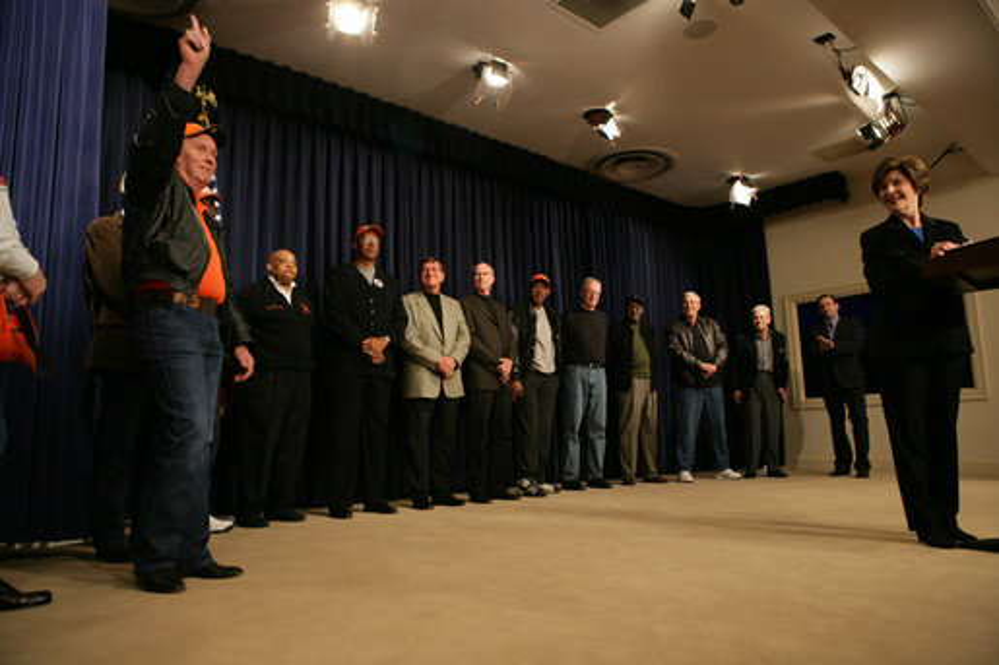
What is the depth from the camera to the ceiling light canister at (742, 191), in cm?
621.1
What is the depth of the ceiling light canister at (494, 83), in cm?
406.6
